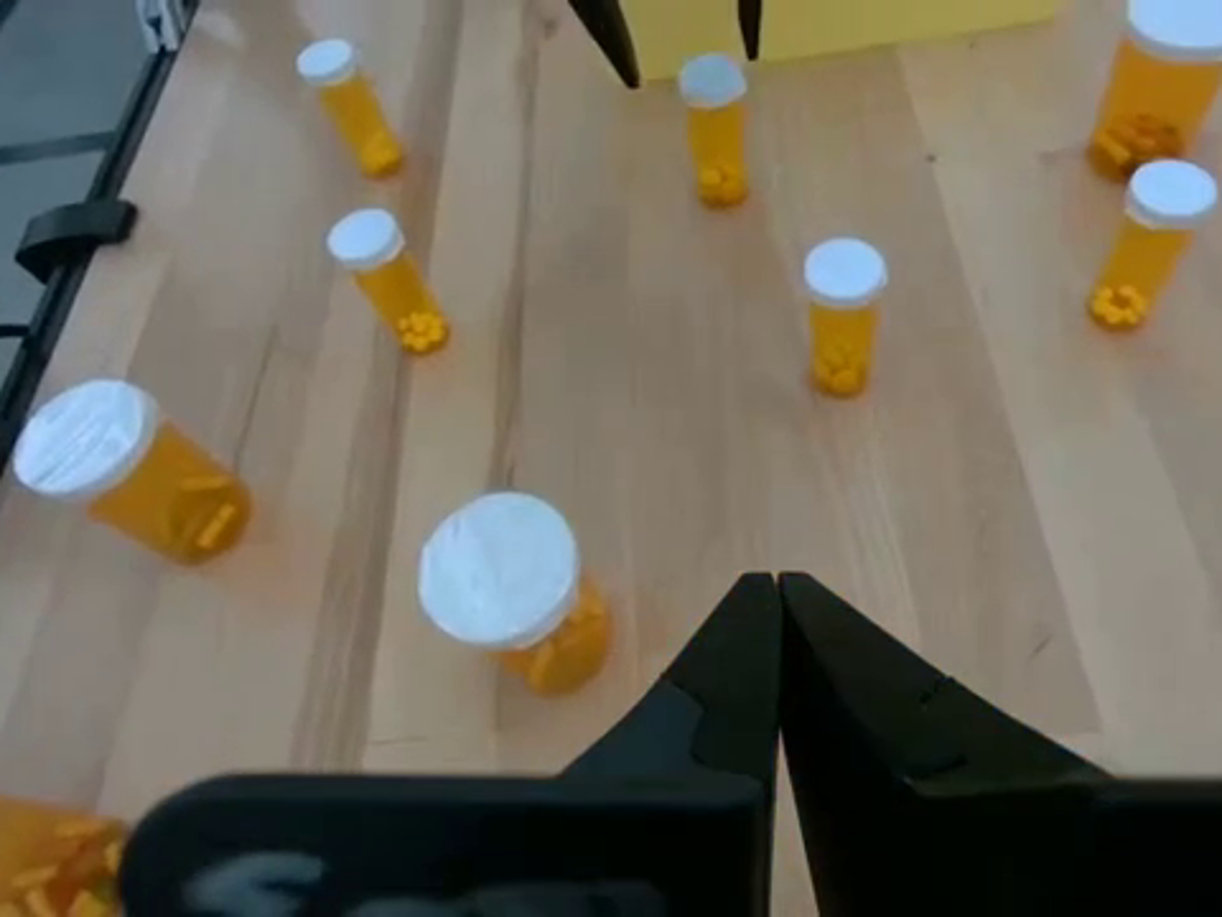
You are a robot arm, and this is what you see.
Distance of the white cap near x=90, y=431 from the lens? approximately 0.271 metres
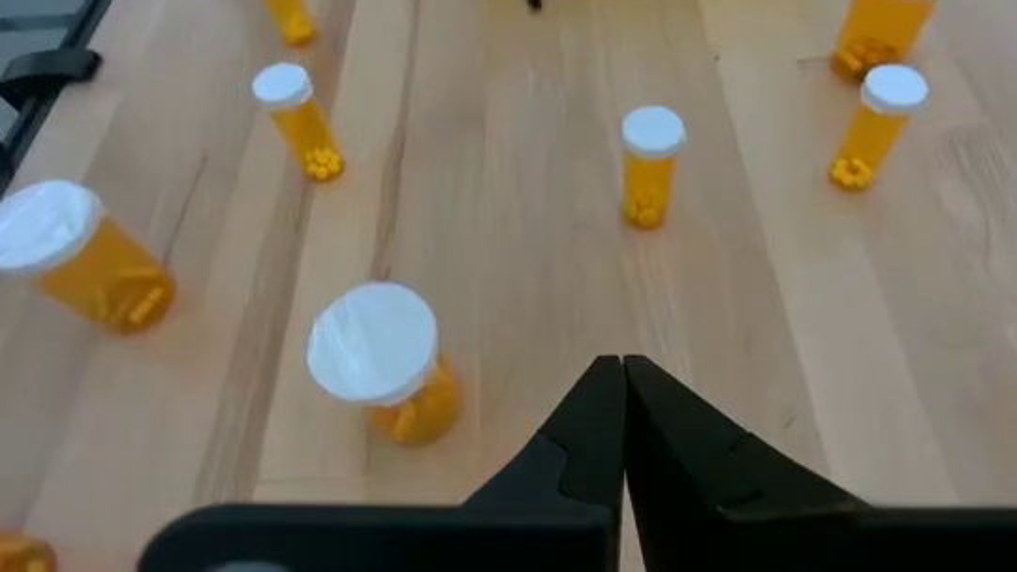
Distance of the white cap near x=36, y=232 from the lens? approximately 0.243 metres
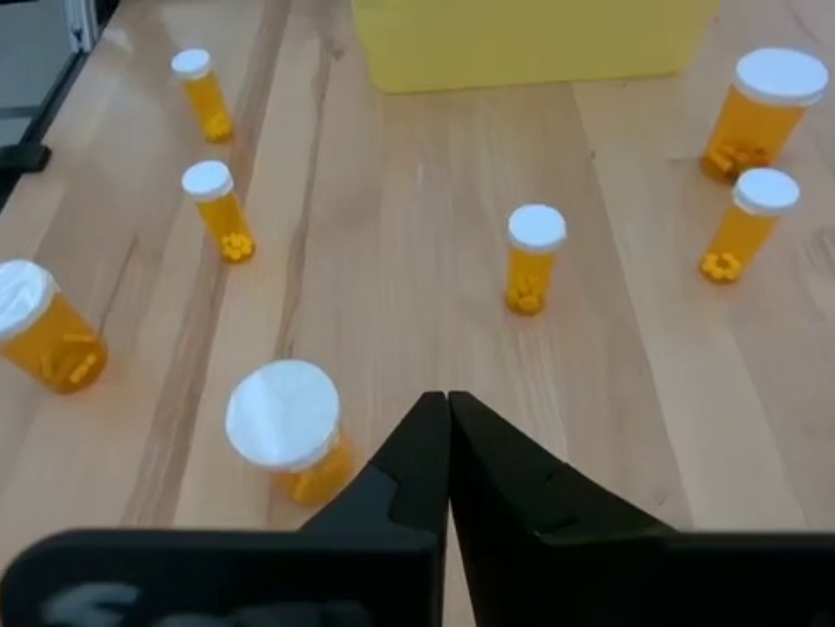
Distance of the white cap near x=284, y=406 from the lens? approximately 0.219 metres
